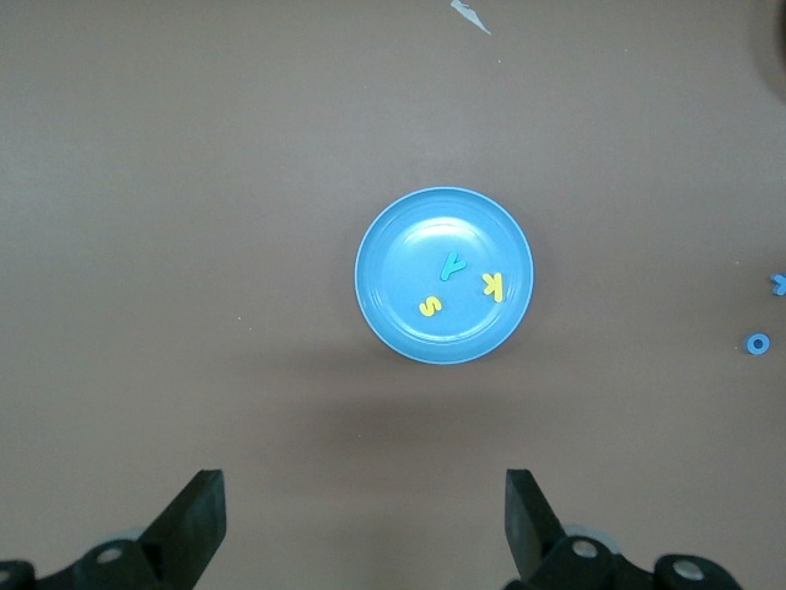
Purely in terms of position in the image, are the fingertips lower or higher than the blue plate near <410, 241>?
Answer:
lower
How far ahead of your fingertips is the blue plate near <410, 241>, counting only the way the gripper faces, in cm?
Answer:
38.6 cm
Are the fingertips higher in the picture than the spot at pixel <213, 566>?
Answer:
yes
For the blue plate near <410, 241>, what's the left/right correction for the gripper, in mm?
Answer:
25 mm right
